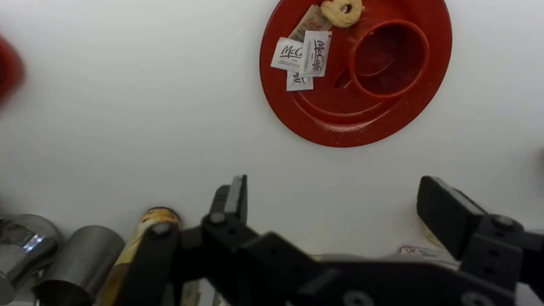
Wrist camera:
From where this photo was taken, how far away is the point at x=133, y=214? Use a full sentence. Answer: The distance from the camera to the point at x=133, y=214 is 59.8 cm.
What is the depth value of the point at x=400, y=234? Use a full sentence. Answer: The photo places the point at x=400, y=234 at a depth of 60.4 cm.
Depth reading at the point at x=378, y=133? Use a full sentence. Answer: Seen from the camera, the point at x=378, y=133 lies at a depth of 49.2 cm.
How far from the point at x=133, y=214 is the point at x=141, y=89? Use a full sentence. Answer: Between the point at x=141, y=89 and the point at x=133, y=214, the distance is 25.4 cm.
What is the distance between the camera and the point at x=378, y=49? Use a full sentence. Answer: From the look of it, the point at x=378, y=49 is 44.4 cm from the camera.
